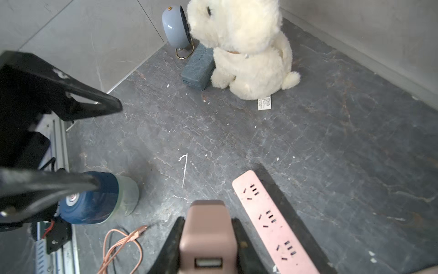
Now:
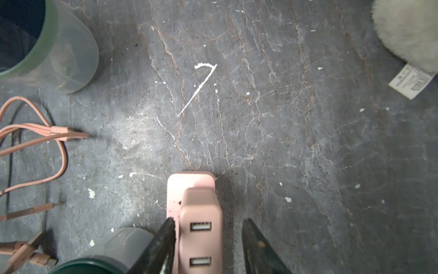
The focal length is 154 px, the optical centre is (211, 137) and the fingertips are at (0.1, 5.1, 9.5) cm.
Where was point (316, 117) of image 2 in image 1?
[239, 143]
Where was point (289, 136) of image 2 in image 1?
[234, 159]
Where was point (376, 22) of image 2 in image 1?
[237, 94]
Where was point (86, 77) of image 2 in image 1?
[135, 199]
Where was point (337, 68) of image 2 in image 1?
[235, 118]
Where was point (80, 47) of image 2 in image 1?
[129, 187]
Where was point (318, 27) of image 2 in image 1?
[217, 110]
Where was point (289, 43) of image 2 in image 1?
[210, 124]
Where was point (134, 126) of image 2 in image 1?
[165, 206]
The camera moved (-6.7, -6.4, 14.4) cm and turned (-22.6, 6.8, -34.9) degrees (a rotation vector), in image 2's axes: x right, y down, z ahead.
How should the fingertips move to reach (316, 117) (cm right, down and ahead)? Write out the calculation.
Match in image 1: (239, 143)
Lens distortion: small
With the camera's turn undone = (239, 143) rotated by (22.6, -6.8, 34.9) degrees = (232, 95)
Parallax in x = 232 - 316 = -84 px
Pixels from centre = 232 - 211 = 21 px
Depth = (focal length × move right - pixels from centre × move ahead) / parallax = (154 × (-6.7) - 21 × 14.4) / (-84) = (-1031.8 - 302.4) / (-84) = -1334.2 / (-84) = 15.9 cm
Right of the camera ≈ 11.0 cm
Down from the camera ≈ -1.9 cm
Offset = (right, down, depth) - fingertips = (11.0, -1.9, 15.9) - (0.1, 5.1, 9.5) = (10.9, -7.0, 6.4) cm
Would closing now pinch that exact spot? no
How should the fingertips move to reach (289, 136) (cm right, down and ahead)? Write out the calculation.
Match in image 1: (234, 159)
Lens distortion: small
With the camera's turn undone = (234, 159) rotated by (22.6, -6.8, 34.9) degrees = (218, 105)
Parallax in x = 218 - 289 = -71 px
Pixels from centre = 218 - 211 = 7 px
Depth = (focal length × move right - pixels from centre × move ahead) / parallax = (154 × (-6.7) - 7 × 14.4) / (-71) = (-1031.8 - 100.8) / (-71) = -1132.6 / (-71) = 16.0 cm
Right of the camera = (x - centre x) × depth / focal length = (289 - 211) × 16.0 / 154 = 8.1 cm
Down from the camera = (y - centre y) × depth / focal length = (136 - 137) × 16.0 / 154 = -0.1 cm
Offset = (right, down, depth) - fingertips = (8.1, -0.1, 16.0) - (0.1, 5.1, 9.5) = (8.0, -5.2, 6.5) cm
Would closing now pinch that exact spot? no
